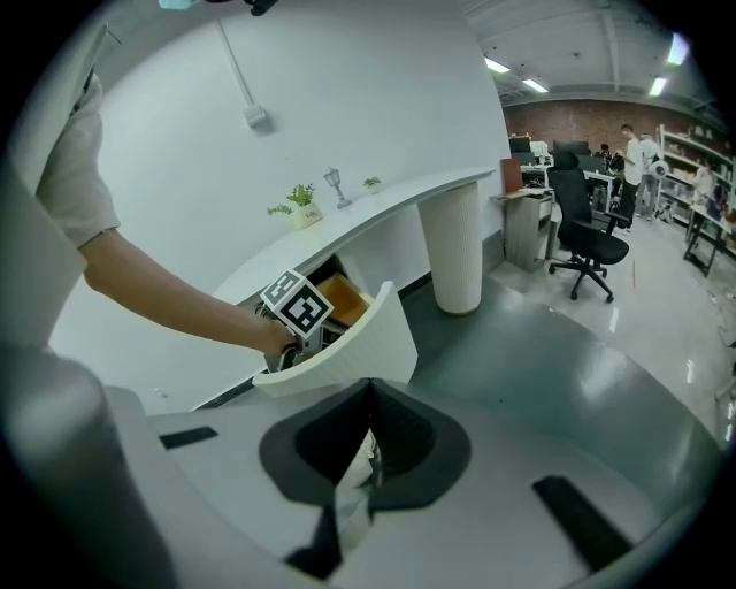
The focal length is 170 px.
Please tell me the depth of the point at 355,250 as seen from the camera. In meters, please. About 0.995 meters.
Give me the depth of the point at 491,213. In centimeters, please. About 133.2 centimeters.
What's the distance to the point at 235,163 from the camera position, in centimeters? About 54.9 centimeters.
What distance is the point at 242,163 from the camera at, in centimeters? About 56.3 centimeters.
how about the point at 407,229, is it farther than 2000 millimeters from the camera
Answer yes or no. No.
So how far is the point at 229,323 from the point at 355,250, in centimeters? About 85.7 centimeters.
